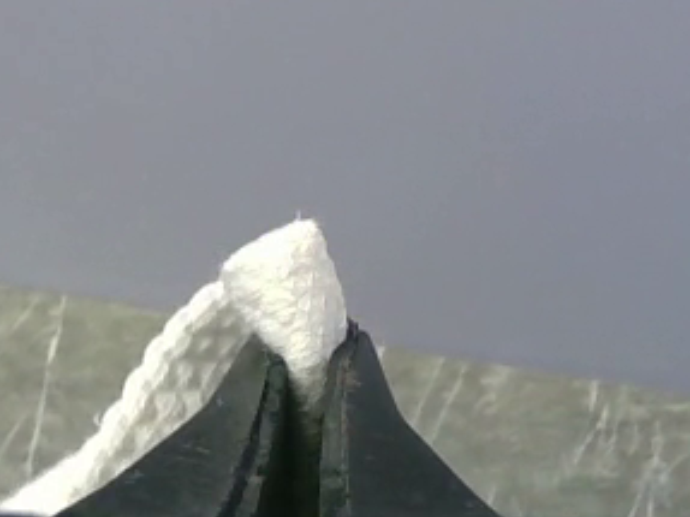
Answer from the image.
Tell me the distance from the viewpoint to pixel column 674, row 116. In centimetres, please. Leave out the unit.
51.9
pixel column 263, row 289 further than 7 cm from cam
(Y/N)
Y.
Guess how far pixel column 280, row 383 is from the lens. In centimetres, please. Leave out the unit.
11.7
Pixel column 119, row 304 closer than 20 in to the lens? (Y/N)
N.
